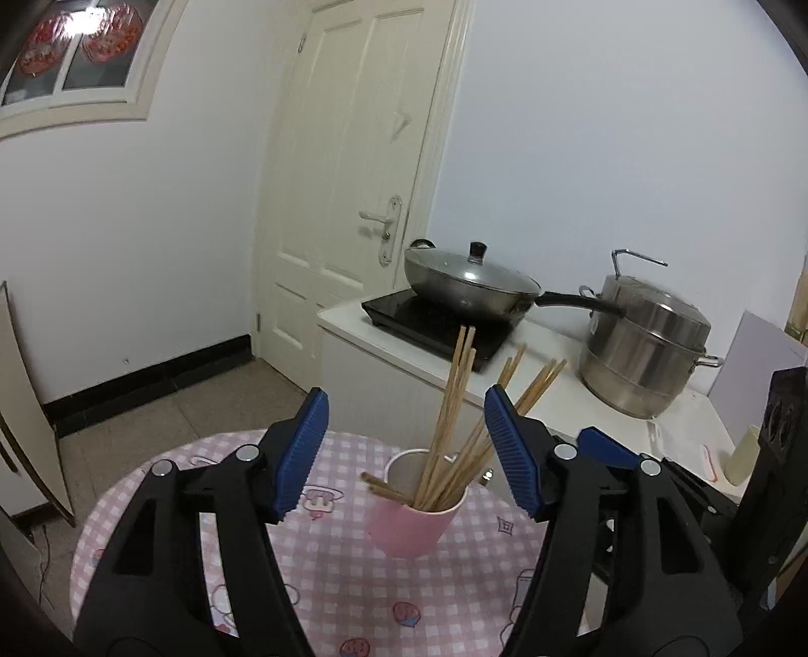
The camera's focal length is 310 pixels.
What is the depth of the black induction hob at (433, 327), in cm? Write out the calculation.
Actual size: about 27.2 cm
Edge pixels: (362, 303), (498, 349)
Size in pixels = sqrt((498 - 362)^2 + (349 - 303)^2) = 144 px
Distance = focal length * actual size / size in pixels = 310 * 27.2 / 144 = 58.6 cm
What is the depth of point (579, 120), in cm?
65.3
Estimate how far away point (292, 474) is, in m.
0.078
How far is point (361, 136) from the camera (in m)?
1.022
